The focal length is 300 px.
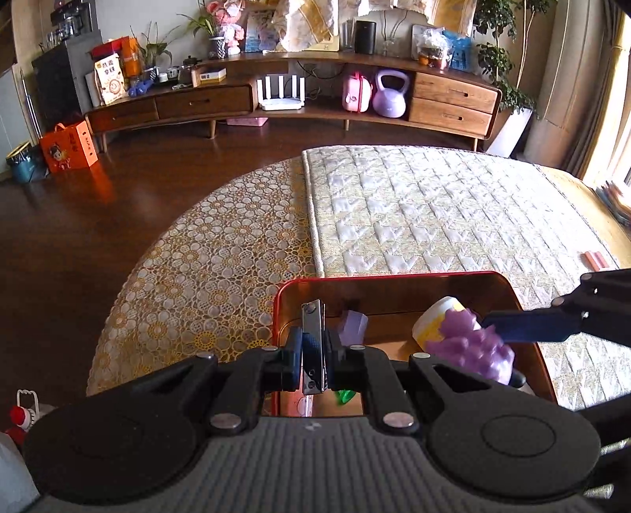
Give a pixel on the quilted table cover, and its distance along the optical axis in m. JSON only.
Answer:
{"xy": [434, 205], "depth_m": 0.360}

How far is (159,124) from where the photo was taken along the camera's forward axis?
143.3 cm

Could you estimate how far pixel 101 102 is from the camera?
130.6cm

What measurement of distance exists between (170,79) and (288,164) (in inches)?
62.51

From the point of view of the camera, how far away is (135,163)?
56.44 inches

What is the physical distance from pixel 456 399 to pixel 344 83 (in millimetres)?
1614

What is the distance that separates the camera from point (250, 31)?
1.30m

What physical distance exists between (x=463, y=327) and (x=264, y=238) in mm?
231

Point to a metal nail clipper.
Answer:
(312, 347)

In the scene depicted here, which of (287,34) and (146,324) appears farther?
(287,34)

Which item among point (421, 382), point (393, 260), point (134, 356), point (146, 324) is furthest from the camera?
point (393, 260)

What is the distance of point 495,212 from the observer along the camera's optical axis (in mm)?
360

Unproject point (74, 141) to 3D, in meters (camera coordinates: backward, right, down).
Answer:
(-1.293, -1.507, -0.771)

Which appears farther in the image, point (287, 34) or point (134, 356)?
point (287, 34)

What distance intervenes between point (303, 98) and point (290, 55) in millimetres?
269

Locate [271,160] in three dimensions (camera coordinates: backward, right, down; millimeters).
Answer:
(-1396, -202, -509)

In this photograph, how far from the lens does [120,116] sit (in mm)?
1360

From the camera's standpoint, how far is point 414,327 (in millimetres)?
203

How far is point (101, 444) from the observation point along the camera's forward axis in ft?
0.14
